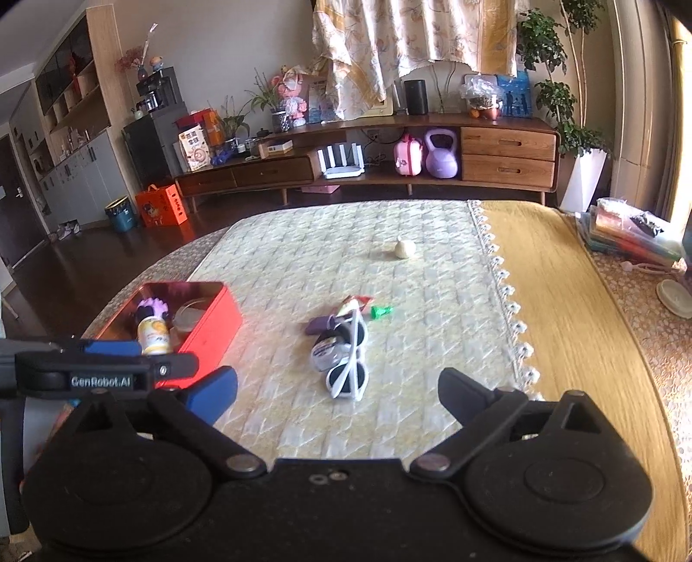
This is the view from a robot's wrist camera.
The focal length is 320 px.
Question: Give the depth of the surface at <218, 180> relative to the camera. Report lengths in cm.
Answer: 202.4 centimetres

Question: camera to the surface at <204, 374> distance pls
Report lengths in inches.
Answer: 13.6 inches

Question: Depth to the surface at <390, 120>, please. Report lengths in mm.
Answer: 1570 millimetres

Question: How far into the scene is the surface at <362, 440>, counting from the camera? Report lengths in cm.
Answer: 27.1 centimetres

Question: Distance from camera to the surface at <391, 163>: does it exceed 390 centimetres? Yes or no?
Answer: no

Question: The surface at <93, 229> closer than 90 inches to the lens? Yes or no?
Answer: no

